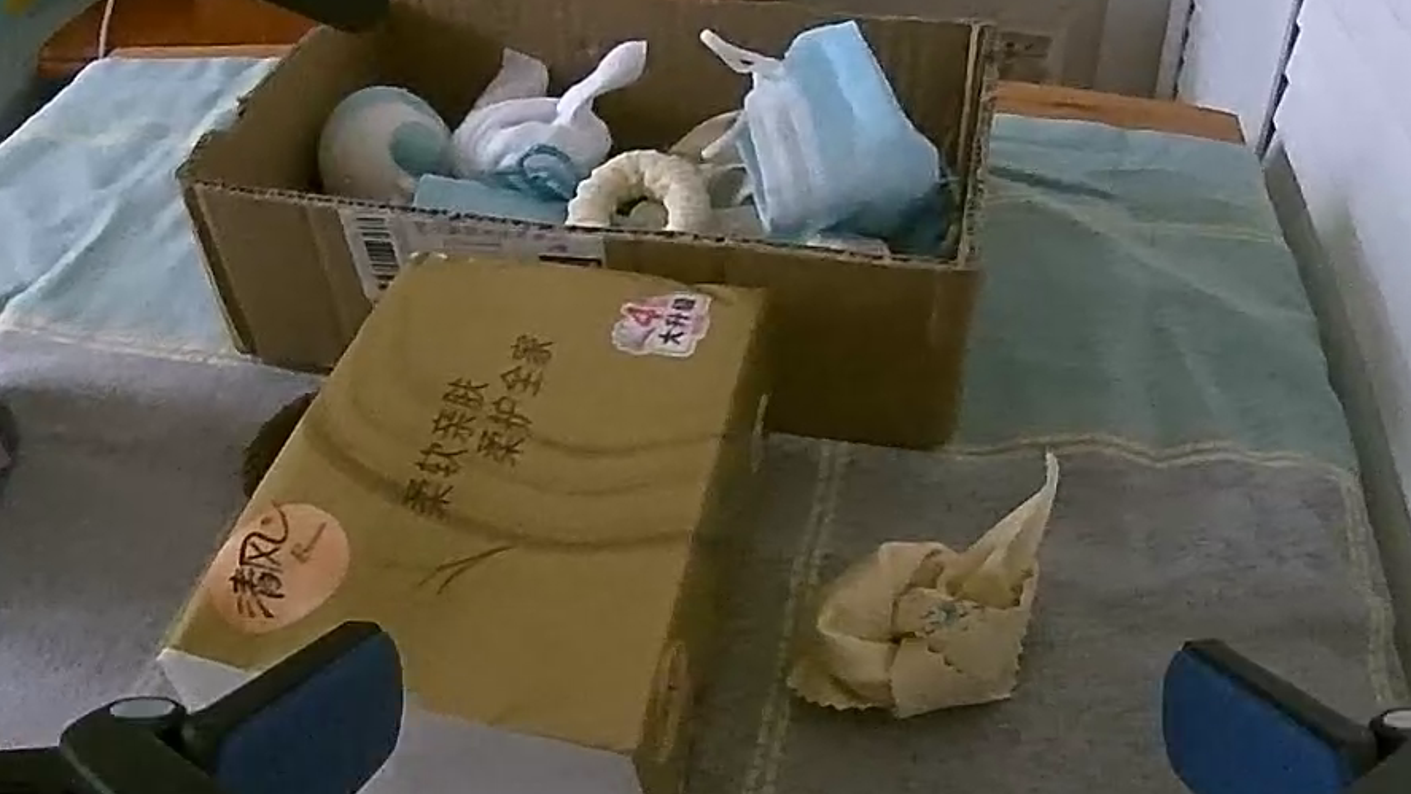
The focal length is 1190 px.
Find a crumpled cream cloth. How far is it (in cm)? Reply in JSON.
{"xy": [931, 599], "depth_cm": 24.8}
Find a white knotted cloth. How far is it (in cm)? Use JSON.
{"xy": [524, 129], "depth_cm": 35.7}
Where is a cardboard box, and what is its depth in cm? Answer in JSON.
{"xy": [859, 328], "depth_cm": 29.5}
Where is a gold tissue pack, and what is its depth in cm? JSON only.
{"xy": [508, 519], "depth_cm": 22.1}
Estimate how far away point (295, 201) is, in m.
0.30
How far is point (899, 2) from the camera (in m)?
1.03
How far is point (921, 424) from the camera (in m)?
0.32
